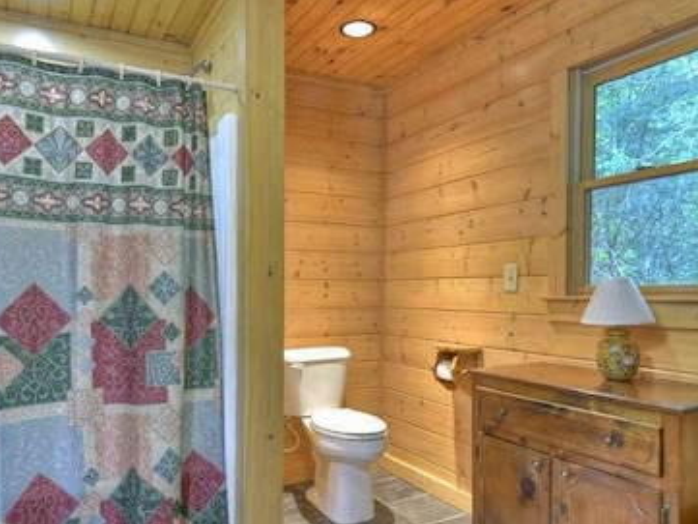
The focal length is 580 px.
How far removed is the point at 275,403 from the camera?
2.18 meters

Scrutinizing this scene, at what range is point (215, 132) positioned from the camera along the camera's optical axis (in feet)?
7.71

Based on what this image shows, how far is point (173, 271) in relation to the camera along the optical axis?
2.07m

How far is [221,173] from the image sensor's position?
2.25 meters

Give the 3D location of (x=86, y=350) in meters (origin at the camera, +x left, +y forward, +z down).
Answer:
(0.89, 1.92, 0.30)

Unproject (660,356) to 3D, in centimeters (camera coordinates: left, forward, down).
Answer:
(-108, 203, 33)

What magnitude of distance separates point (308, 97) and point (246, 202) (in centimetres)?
134

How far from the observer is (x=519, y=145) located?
2.64m

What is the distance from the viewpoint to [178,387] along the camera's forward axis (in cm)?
205

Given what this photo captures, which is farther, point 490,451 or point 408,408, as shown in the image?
point 408,408

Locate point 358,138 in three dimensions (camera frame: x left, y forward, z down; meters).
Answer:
(-0.05, 3.45, -0.71)

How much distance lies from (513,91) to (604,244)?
2.68 ft

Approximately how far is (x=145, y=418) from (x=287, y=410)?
995 millimetres

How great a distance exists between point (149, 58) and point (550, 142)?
191 cm

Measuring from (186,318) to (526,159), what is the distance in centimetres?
160

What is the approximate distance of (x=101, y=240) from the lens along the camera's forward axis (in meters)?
1.97

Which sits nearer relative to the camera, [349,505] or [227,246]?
[227,246]

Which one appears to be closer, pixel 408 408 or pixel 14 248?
pixel 14 248

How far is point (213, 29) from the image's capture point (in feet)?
8.46

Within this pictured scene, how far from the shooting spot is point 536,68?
257 cm

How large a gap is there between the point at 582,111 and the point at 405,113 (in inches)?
45.9

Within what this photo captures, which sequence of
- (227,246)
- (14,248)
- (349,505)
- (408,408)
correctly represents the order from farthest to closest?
(408,408) → (349,505) → (227,246) → (14,248)

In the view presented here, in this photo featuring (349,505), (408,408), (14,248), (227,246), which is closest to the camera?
(14,248)
